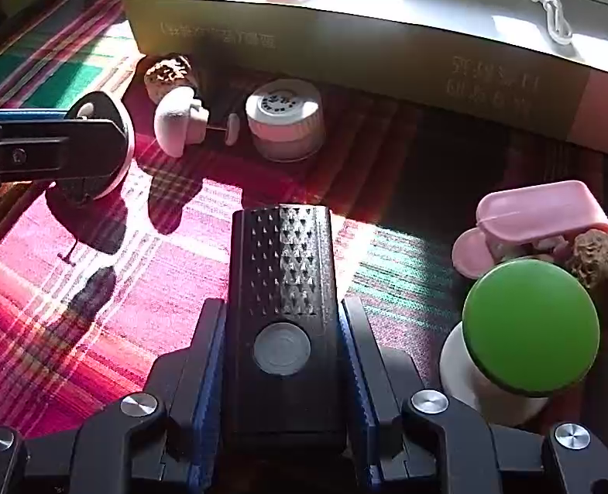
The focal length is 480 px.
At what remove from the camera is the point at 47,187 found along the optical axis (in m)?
0.175

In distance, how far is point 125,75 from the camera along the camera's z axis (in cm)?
21.4

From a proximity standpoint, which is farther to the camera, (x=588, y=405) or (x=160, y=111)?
(x=160, y=111)

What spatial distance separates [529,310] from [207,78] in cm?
16.7

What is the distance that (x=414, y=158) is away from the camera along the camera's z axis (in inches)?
6.51

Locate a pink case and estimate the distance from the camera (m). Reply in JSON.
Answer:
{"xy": [540, 211], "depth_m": 0.119}

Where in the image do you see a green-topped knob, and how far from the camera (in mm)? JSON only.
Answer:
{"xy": [527, 324], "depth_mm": 95}

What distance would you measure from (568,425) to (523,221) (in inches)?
2.38

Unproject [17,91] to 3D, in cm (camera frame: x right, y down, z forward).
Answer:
(-16.2, -8.4, 22.4)

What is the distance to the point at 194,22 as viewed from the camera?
0.188 meters

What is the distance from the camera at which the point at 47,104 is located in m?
0.211

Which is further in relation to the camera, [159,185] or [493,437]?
[159,185]

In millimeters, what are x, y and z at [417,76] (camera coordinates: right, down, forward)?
(43, -63, 168)

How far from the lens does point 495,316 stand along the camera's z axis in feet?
0.321

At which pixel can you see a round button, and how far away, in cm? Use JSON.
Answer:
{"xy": [282, 348], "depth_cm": 10.7}

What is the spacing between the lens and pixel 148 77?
0.177m

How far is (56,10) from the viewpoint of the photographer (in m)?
0.282

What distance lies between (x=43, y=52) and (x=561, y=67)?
0.278 m

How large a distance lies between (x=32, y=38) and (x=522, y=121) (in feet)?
0.976
